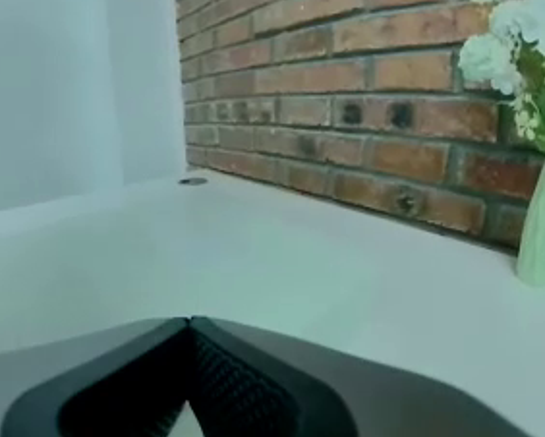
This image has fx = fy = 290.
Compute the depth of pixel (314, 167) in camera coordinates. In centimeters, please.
51.2 centimeters

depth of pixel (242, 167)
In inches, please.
25.2 inches

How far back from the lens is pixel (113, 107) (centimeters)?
62.1 centimeters

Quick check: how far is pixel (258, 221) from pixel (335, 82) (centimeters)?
24.7 centimeters

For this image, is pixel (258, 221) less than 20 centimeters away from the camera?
No

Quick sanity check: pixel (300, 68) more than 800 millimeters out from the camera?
No

